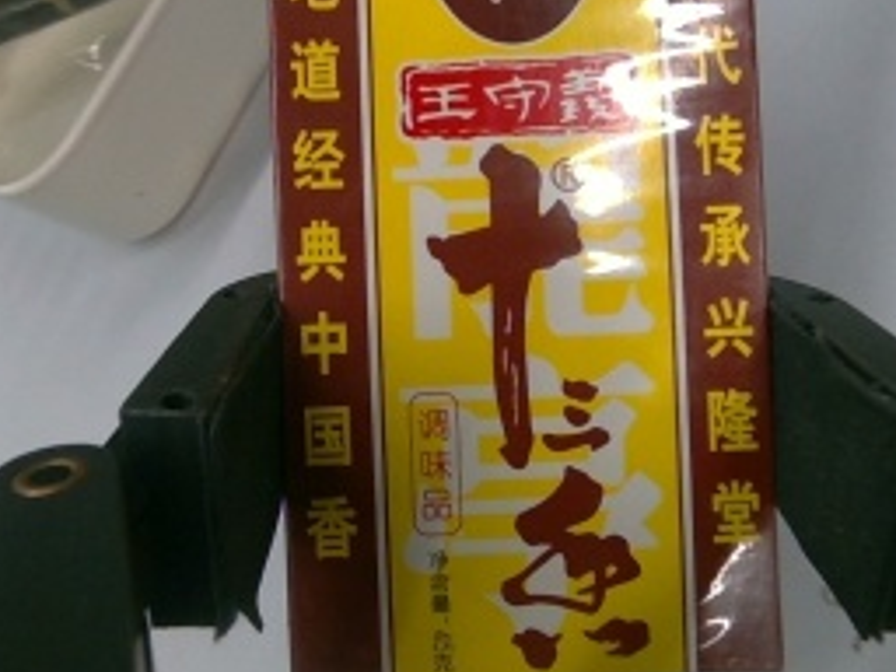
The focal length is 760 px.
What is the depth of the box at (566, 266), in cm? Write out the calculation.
True size: about 5.2 cm
Opposite edges: (281, 277), (764, 259)
Size in pixels = sqrt((764 - 281)^2 + (277 - 259)^2) = 483 px
Depth = focal length * true size / size in pixels = 760 * 5.2 / 483 = 8.2 cm
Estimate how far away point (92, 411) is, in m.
0.223
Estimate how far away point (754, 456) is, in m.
0.082
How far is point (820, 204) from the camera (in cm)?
16.1
